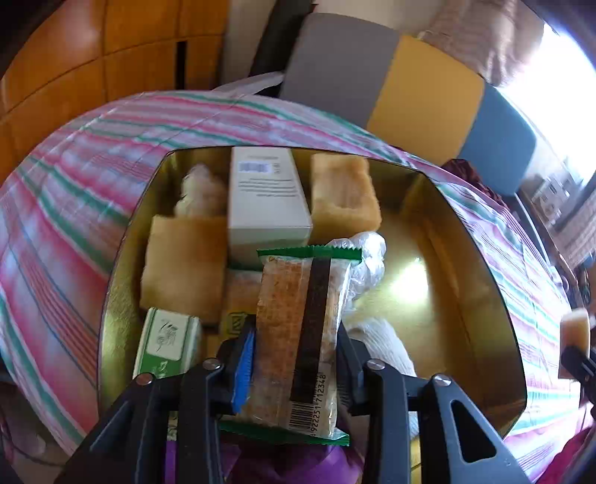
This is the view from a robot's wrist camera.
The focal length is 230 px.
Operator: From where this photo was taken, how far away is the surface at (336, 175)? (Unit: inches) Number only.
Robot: 7.2
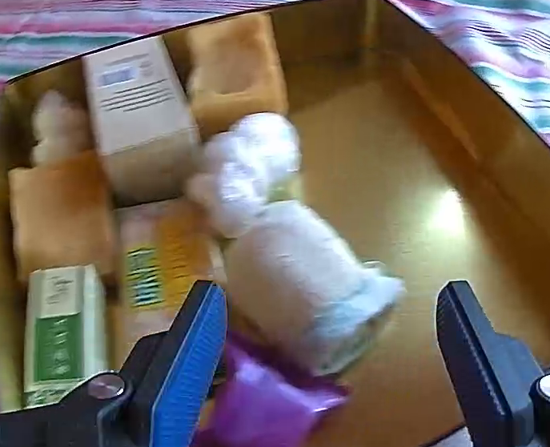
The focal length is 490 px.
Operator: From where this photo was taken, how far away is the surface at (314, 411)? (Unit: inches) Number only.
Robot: 7.1
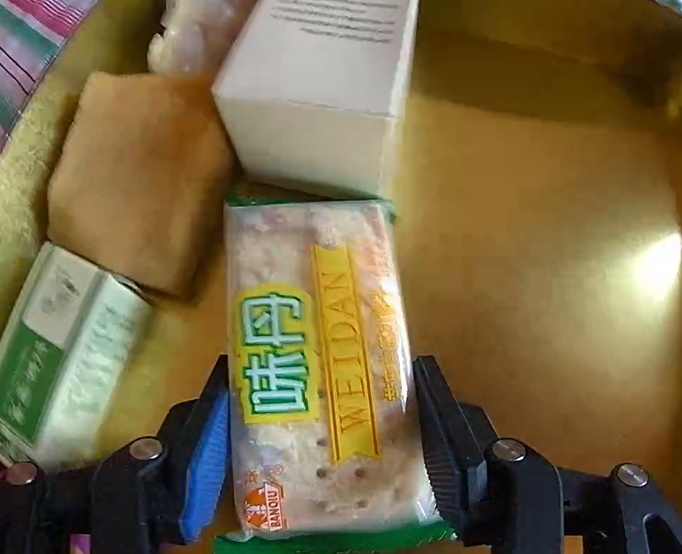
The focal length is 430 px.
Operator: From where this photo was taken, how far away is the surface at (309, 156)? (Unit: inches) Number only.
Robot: 4.8
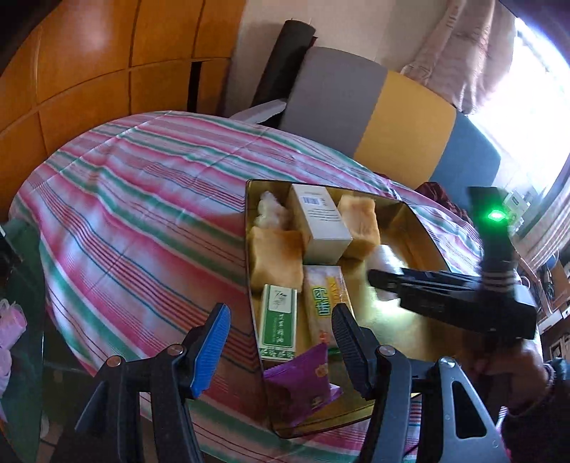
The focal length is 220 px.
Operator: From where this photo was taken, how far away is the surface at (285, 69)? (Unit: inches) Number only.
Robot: 31.4
